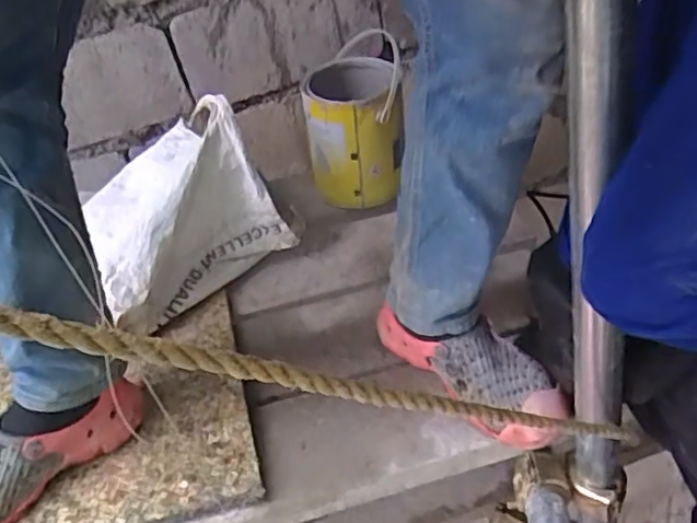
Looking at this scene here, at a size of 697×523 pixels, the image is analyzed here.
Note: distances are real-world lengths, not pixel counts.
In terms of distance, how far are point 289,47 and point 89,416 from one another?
2.638ft

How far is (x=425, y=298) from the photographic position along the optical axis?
30.30 inches

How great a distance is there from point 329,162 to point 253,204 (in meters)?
0.178

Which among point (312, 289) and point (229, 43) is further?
point (229, 43)

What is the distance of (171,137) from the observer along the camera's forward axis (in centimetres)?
95.3

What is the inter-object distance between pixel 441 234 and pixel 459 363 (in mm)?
166

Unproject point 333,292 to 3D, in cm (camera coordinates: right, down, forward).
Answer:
(-2.3, 4.6, 100.5)

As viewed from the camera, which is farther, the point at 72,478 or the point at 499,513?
the point at 499,513

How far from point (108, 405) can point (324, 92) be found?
58.1 cm

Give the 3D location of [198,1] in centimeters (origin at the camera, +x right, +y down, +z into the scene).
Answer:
(-26.3, -45.7, 118.7)

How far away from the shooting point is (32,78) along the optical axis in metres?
0.554

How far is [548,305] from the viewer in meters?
0.775

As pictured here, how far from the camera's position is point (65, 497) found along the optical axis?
2.465 ft

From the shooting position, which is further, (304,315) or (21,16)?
(304,315)

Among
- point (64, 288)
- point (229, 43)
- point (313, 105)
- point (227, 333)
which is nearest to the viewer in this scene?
point (64, 288)

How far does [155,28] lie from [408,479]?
0.890 m

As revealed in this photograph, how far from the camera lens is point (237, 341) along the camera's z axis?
36.12 inches

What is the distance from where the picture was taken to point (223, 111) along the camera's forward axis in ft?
3.108

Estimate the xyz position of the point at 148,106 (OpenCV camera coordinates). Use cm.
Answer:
(-37.9, -29.3, 127.9)

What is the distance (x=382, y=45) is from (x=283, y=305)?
61.3 cm

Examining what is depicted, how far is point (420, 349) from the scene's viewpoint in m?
0.824

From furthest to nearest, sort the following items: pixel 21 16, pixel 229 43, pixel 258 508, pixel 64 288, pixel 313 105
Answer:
pixel 229 43
pixel 313 105
pixel 258 508
pixel 64 288
pixel 21 16

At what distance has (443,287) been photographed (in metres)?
0.759
